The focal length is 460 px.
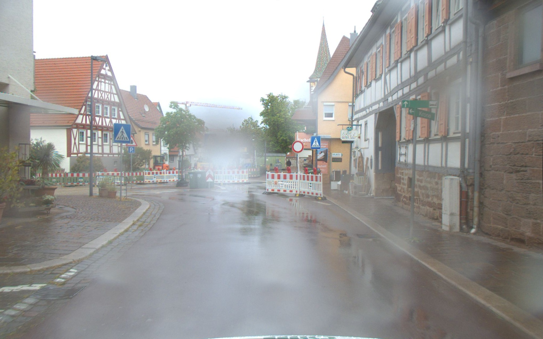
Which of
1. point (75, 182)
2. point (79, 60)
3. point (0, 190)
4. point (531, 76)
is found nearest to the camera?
point (531, 76)

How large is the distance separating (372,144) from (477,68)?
36.0 ft

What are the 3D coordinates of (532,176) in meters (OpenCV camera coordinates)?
(4.64, 0.16, 8.27)

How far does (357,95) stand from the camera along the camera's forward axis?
2596 centimetres

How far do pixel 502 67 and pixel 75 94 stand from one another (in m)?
42.8

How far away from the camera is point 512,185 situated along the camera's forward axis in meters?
8.90

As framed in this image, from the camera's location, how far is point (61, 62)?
47.6 meters

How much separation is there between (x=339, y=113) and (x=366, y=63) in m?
11.8

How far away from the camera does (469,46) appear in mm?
10178

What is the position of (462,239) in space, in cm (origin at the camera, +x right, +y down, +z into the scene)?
(412, 154, 1009)

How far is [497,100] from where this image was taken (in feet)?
31.1

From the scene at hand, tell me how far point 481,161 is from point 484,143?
0.41 m

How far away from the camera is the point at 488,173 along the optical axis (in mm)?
9790

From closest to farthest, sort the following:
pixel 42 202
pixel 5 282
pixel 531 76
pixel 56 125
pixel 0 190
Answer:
pixel 5 282, pixel 531 76, pixel 0 190, pixel 42 202, pixel 56 125

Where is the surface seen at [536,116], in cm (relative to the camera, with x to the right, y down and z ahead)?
(468, -86, 819)

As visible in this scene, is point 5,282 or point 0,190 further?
point 0,190

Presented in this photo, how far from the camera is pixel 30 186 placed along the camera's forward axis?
11.4 metres

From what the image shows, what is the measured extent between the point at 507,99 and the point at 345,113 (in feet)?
82.6

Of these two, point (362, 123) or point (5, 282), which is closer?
point (5, 282)

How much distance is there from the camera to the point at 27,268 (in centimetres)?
636

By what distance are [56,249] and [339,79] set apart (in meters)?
28.8

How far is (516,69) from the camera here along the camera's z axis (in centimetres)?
879

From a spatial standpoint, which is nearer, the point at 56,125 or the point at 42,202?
the point at 42,202
